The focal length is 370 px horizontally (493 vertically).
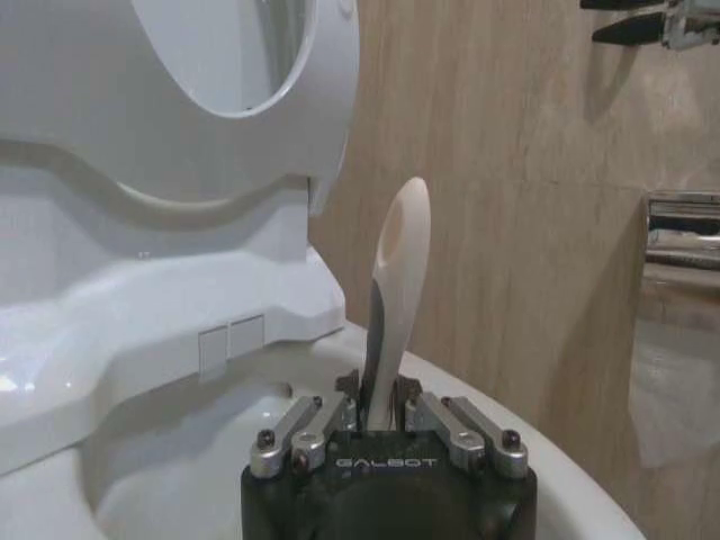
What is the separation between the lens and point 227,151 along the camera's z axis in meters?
0.35

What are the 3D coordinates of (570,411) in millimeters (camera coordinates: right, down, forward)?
(366, 181, 647)

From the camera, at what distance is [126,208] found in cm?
31.1

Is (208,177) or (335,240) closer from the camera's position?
(208,177)

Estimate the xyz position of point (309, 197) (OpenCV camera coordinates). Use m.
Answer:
(-0.075, -0.079, 0.491)

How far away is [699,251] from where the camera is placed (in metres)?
0.49

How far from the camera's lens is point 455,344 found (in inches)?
28.47

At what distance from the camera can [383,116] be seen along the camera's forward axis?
2.534 feet

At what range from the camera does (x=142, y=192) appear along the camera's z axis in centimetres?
31.2

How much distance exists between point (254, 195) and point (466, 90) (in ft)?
1.50

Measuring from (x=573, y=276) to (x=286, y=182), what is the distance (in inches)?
19.63

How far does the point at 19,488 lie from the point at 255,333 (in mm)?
218

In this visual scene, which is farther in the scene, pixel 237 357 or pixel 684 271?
pixel 684 271

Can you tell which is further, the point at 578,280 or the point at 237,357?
the point at 578,280

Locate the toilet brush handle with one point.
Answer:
[396,282]

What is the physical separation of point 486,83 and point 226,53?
46.5 cm

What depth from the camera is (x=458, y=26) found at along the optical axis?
0.69m

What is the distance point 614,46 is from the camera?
1.884ft
